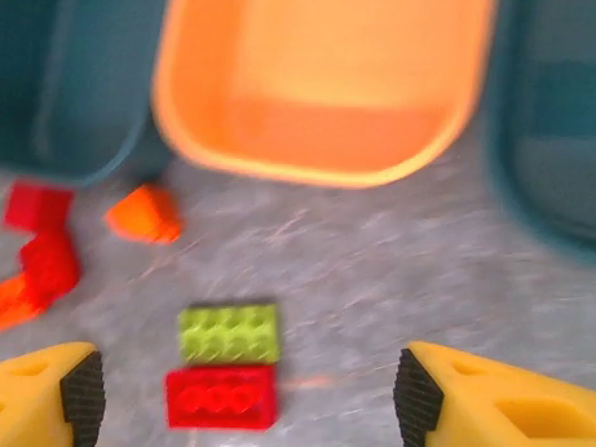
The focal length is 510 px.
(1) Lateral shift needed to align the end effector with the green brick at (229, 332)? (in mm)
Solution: left: 11 mm
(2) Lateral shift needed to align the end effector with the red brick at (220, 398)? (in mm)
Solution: left: 16 mm
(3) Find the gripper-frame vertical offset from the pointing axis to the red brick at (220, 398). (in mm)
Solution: down: 169 mm
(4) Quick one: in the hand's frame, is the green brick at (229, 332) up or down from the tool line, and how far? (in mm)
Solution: down: 144 mm
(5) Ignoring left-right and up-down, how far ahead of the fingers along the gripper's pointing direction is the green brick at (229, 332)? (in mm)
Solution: approx. 162 mm
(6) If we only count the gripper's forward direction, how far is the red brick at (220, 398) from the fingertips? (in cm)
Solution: approx. 13.5 cm
